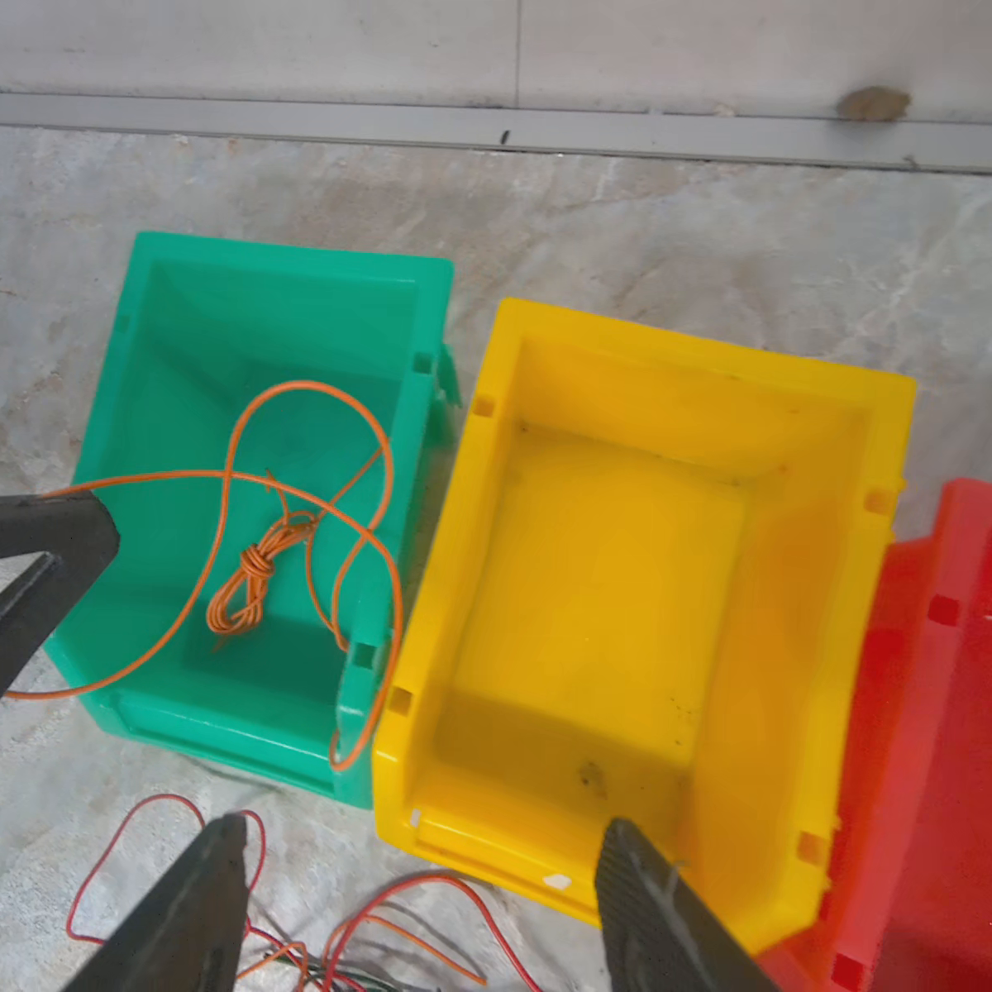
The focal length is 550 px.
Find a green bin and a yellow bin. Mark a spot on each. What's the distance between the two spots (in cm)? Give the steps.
Green bin: pixel (238, 318), depth: about 23.8 cm
Yellow bin: pixel (630, 655), depth: about 22.9 cm
Offset across the image: about 21.1 cm
Depth offset = 23.8 - 22.9 = 0.9 cm
Straight-line distance = sqrt(offset across the image^2 + depth offset^2) = sqrt(21.1^2 + 0.9^2) = 21.1 cm
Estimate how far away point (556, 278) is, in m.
0.264
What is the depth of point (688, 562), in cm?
23.0
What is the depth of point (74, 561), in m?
0.164
